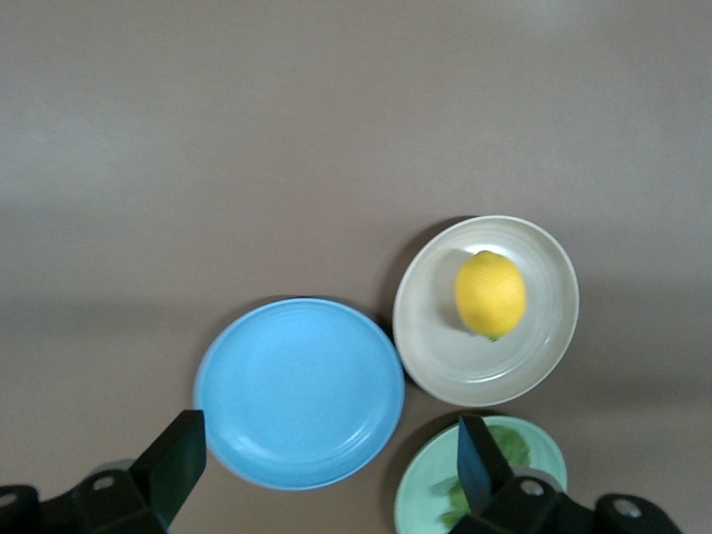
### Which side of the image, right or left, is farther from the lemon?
left

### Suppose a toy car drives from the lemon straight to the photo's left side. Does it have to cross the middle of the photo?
yes

